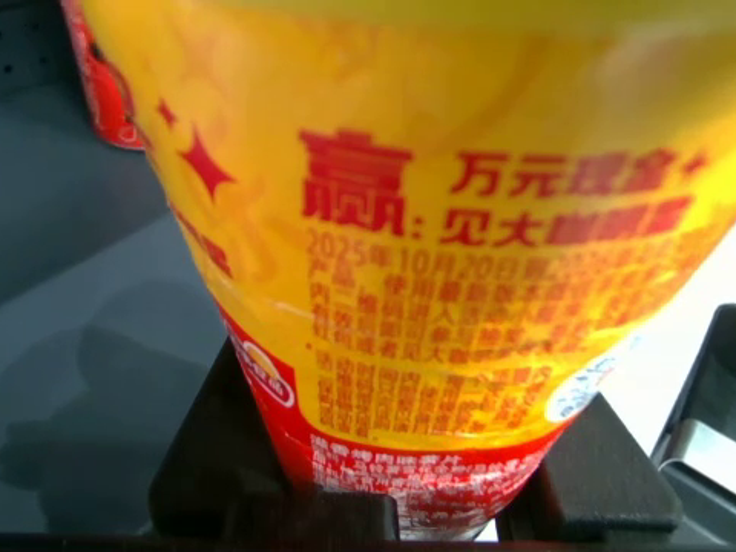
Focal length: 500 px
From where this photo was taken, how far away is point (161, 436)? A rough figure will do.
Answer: approx. 0.23 meters
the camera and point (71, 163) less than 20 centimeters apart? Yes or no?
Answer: no
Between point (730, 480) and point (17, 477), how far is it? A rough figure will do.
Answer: approx. 0.48 meters
